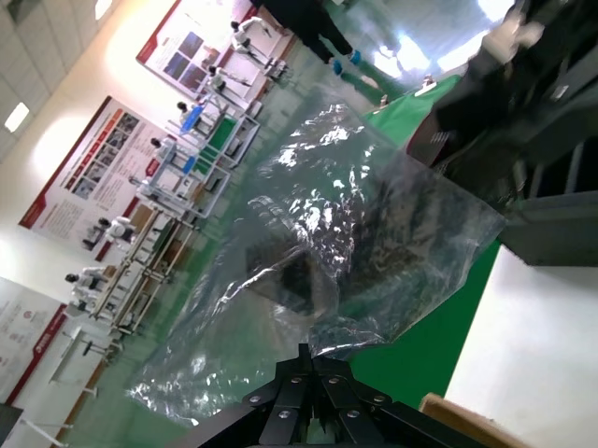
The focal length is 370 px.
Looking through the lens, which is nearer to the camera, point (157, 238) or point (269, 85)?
point (157, 238)

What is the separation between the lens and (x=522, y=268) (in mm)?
540

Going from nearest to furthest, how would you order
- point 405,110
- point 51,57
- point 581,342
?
point 581,342 < point 405,110 < point 51,57

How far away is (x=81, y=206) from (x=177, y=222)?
2374 mm

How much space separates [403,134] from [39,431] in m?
8.590

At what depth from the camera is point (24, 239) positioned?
711.5 cm

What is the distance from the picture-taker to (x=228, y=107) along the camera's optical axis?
743.8 cm

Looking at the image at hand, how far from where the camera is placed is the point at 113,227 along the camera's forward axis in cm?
686.8

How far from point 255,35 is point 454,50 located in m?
6.244

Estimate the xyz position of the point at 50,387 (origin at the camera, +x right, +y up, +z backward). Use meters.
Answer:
(-4.822, -3.252, -7.115)

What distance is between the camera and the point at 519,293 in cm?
52.6

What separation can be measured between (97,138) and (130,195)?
133.8 centimetres

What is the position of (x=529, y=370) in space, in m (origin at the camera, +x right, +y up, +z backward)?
(0.300, -0.191, -0.467)

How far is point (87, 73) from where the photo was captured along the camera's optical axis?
7540 millimetres

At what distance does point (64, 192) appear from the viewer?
738.8 cm

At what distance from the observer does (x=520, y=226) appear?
0.440m

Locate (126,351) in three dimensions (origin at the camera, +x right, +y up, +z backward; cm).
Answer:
(-322.4, -245.2, -690.6)

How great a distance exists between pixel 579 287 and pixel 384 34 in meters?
4.744

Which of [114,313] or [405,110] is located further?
[114,313]

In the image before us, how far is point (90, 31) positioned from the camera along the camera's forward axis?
7220 mm

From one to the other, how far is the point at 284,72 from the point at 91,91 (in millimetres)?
4089

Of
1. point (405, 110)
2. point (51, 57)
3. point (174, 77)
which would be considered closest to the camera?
point (405, 110)
